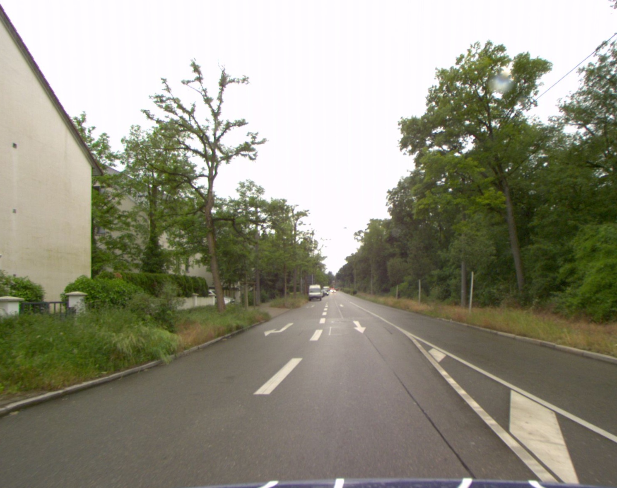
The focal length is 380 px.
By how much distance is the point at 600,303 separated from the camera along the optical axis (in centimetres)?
1454

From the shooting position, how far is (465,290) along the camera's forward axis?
29430mm

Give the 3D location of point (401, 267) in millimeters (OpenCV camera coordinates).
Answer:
(9247, 2367, 36256)

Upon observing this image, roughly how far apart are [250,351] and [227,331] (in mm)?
3127

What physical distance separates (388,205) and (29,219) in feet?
141

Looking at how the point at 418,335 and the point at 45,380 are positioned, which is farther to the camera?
the point at 418,335

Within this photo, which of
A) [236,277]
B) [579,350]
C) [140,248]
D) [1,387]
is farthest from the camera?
[236,277]

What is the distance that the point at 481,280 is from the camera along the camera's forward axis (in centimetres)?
3342

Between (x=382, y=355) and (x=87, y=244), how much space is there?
1765 cm

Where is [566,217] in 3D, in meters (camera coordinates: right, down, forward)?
(15.18, -1.53, 21.11)

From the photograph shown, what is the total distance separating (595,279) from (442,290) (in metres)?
25.8

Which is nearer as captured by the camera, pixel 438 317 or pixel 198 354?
pixel 198 354

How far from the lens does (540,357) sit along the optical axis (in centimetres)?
869

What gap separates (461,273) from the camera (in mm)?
33809

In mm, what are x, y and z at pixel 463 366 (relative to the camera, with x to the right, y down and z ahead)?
(3336, 2597, 7534)

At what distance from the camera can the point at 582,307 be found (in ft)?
49.3

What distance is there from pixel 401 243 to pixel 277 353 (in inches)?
2200

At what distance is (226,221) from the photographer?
17.7 m

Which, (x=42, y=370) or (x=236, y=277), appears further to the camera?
(x=236, y=277)

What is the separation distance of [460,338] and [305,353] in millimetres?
5764

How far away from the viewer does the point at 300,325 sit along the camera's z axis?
57.4 feet

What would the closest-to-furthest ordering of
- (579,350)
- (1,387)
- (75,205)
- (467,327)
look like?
1. (1,387)
2. (579,350)
3. (467,327)
4. (75,205)

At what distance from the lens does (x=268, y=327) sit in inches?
664
